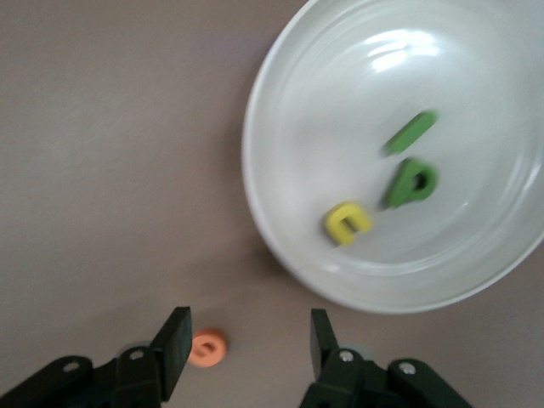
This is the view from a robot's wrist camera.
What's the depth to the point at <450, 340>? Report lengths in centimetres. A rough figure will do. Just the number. 25
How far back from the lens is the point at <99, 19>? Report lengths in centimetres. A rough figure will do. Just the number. 18
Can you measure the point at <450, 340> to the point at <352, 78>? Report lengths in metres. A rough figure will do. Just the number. 0.20
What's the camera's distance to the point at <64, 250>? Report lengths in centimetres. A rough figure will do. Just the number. 21
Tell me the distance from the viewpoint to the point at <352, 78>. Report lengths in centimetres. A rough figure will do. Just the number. 19
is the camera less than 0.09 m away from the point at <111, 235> Nope.
